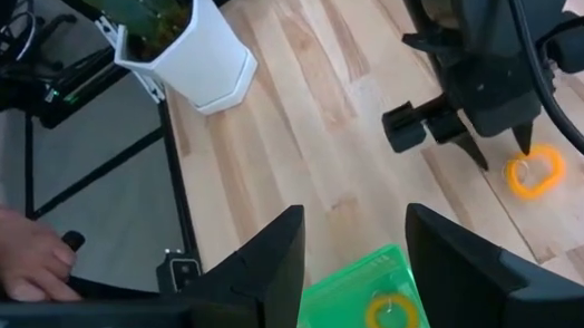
Prompt: Pulling the orange keychain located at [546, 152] toward the side edge of the photo it's farthest from: right or left?
Response: left

Prompt: If only the right half of the picture were blacked out, would the orange keychain be mostly blacked out too?
Response: yes

